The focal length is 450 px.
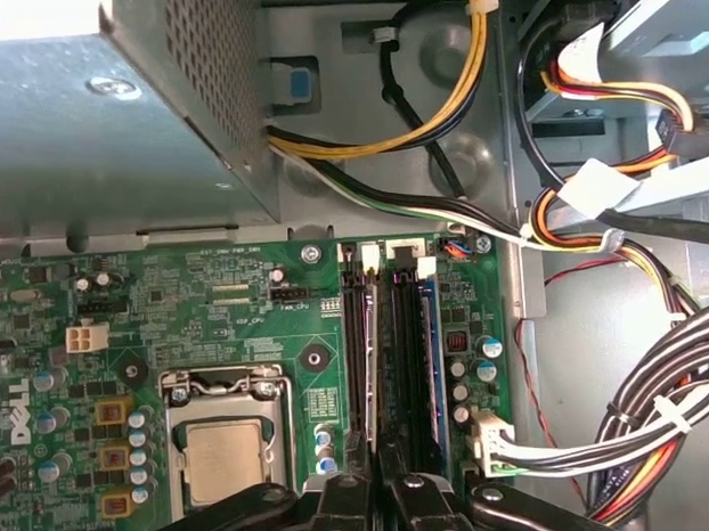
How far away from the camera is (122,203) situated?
0.445ft

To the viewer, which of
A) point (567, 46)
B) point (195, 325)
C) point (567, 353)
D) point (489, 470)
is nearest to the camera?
point (567, 46)

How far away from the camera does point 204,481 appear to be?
0.178 m

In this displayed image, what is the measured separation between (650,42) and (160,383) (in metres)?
0.209

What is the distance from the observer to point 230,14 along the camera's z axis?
0.393 feet

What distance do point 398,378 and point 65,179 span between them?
0.428ft

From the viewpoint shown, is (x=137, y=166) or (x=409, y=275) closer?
(x=137, y=166)

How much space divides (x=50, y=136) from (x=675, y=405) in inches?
6.94

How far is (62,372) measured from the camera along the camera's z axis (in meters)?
0.182

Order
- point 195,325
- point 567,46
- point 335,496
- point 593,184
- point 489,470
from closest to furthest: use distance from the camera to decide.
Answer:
point 335,496 < point 593,184 < point 567,46 < point 489,470 < point 195,325

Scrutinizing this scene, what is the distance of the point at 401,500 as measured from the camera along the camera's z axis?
0.306ft

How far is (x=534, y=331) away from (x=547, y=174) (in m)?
0.094

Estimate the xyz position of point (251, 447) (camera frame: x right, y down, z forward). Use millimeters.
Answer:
(-41, 73, 179)

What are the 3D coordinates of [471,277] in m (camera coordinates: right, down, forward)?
(0.050, 0.005, 0.193)

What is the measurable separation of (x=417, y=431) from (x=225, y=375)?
0.081 metres

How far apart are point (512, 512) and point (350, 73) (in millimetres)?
183

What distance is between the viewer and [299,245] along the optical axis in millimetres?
190

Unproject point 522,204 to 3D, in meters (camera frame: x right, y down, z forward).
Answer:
(0.075, -0.027, 0.201)

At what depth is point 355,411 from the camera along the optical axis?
180 mm

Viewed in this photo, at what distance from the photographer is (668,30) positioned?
0.132m

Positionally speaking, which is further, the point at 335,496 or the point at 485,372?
the point at 485,372

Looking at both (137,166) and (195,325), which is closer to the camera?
(137,166)

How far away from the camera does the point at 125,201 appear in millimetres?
134
